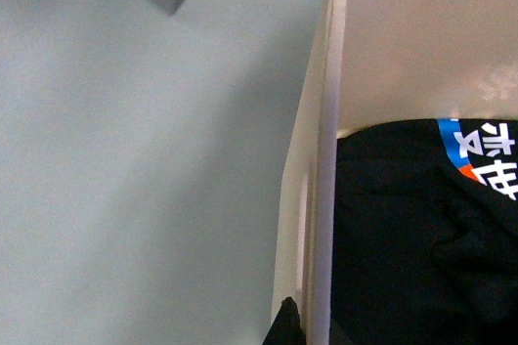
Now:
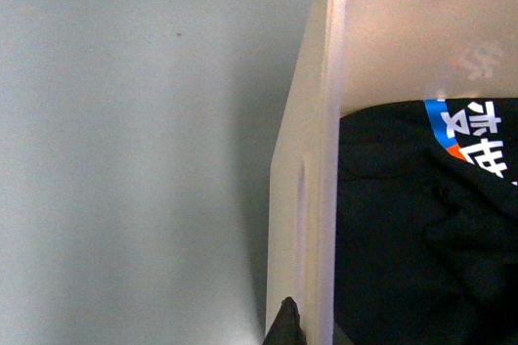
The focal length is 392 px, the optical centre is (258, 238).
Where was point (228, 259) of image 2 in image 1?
[245, 245]
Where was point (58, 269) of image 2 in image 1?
[68, 253]
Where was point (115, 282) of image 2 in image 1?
[128, 268]
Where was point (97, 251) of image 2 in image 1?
[109, 235]
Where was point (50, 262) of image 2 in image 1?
[60, 245]
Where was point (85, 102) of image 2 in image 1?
[98, 79]
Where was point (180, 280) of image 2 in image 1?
[195, 267]
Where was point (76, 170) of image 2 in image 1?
[88, 150]
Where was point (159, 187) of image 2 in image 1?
[175, 169]
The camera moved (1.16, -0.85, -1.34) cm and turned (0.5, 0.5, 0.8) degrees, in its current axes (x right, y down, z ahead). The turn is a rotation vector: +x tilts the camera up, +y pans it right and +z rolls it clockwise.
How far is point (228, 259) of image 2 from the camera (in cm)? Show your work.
Match in image 1: (245, 245)
Lens distortion: small
With the camera's turn undone = (245, 245) rotated by (-0.5, -0.5, -0.8) degrees = (242, 249)
Disparity in x = 242 - 228 = 14 px
Pixels from centre = 242 - 258 = -16 px
Depth = (focal length * move right - pixels from centre * move ahead) / disparity = (392 * 1.16 - (-16) * (-1.34)) / 14 = (454.72 - 21.44) / 14 = 433.28 / 14 = 30.9 cm
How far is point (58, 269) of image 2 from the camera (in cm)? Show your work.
Match in image 1: (68, 253)
Lens distortion: small
With the camera's turn undone = (68, 253) rotated by (-0.5, -0.5, -0.8) degrees = (64, 259)
Disparity in y = 259 - 269 = -10 px
Pixels from centre = 259 - 238 = 21 px
Depth = (focal length * move down - pixels from centre * move ahead) / disparity = (392 * (-0.85) - 21 * (-1.34)) / (-10) = (-333.2 - (-28.14)) / (-10) = -305.06 / (-10) = 30.5 cm
